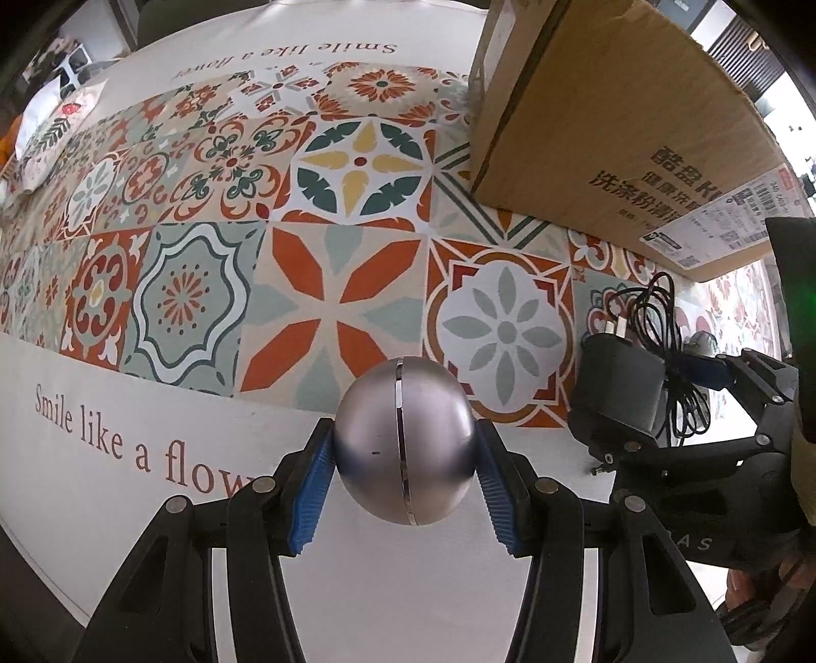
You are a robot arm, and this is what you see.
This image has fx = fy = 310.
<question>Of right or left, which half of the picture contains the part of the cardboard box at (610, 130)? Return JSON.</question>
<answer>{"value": "right"}</answer>
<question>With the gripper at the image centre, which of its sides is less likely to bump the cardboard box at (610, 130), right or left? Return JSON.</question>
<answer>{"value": "left"}</answer>
